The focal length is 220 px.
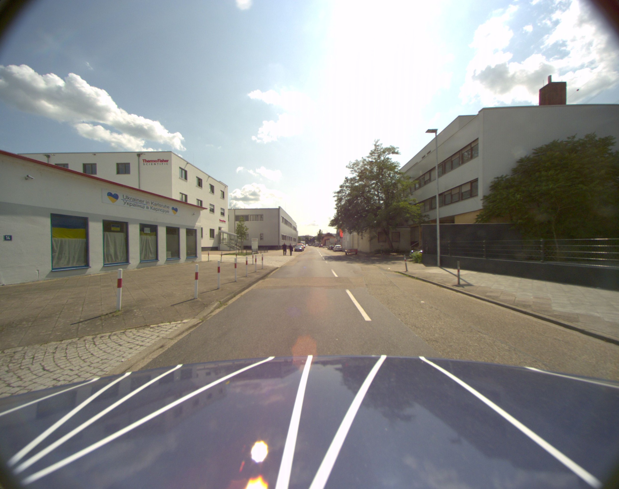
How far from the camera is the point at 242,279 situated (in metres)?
9.88

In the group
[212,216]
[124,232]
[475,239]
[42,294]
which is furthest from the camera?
[212,216]

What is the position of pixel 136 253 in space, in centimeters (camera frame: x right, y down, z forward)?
(-997, 36, 1243)

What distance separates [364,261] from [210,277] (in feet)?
47.6

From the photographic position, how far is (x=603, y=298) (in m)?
5.88

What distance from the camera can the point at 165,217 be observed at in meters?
14.6

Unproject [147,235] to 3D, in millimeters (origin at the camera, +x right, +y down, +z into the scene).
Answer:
(-10000, -728, 13299)

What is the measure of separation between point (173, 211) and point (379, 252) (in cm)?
2441

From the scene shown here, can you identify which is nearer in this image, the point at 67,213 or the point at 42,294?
the point at 42,294

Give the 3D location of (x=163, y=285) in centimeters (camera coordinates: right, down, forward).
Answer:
(-566, 149, 837)

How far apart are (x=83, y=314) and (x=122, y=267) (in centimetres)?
820

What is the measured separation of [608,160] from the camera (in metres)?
13.7

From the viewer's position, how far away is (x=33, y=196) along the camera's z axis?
818cm

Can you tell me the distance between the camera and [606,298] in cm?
594

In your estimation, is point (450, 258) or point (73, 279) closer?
point (73, 279)

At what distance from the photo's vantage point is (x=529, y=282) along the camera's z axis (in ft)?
27.1

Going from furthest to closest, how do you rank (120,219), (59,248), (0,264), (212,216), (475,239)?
(212,216), (475,239), (120,219), (59,248), (0,264)

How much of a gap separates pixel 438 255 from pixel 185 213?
18.1m

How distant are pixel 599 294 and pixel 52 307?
14989 millimetres

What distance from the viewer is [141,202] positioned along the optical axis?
12.8 meters

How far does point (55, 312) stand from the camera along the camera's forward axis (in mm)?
5142

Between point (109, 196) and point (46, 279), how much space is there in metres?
4.54

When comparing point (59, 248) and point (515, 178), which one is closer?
point (59, 248)
